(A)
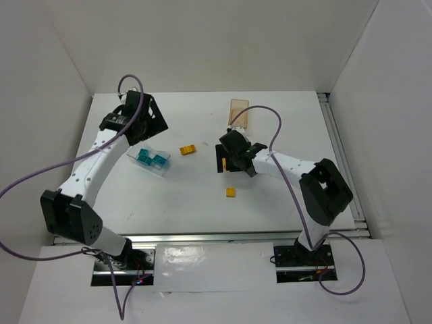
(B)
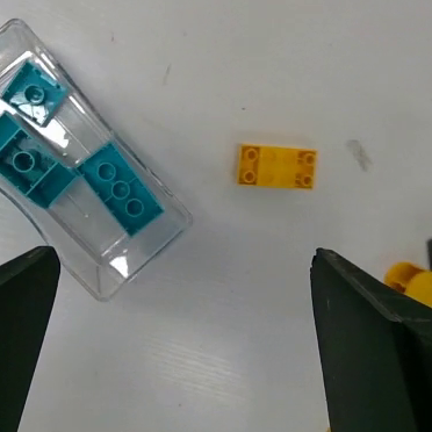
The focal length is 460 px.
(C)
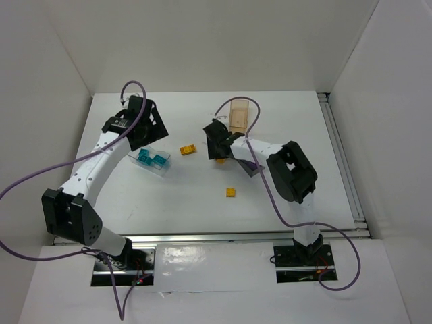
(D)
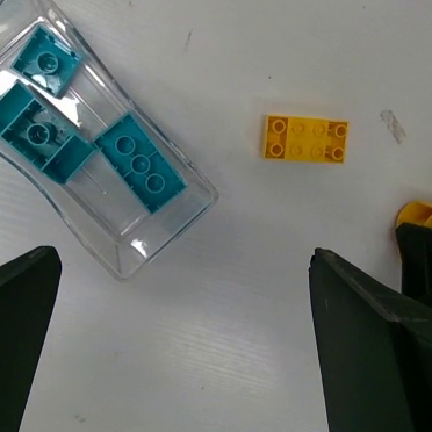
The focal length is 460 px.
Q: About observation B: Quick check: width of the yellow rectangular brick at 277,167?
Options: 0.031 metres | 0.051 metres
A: 0.031 metres
